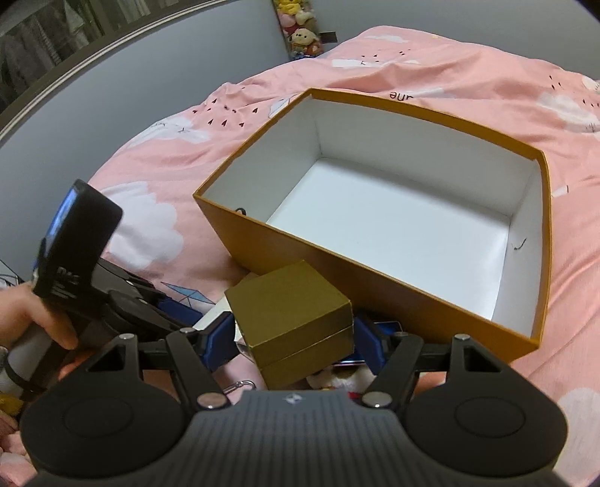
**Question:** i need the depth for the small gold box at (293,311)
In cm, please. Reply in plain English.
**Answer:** The distance from the camera to the small gold box at (293,311) comes out to 13.0 cm.

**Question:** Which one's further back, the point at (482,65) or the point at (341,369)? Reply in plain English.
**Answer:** As for the point at (482,65) and the point at (341,369), the farther away is the point at (482,65).

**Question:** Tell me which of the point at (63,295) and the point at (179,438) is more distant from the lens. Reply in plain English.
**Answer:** For the point at (63,295) versus the point at (179,438), the deeper object is the point at (63,295).

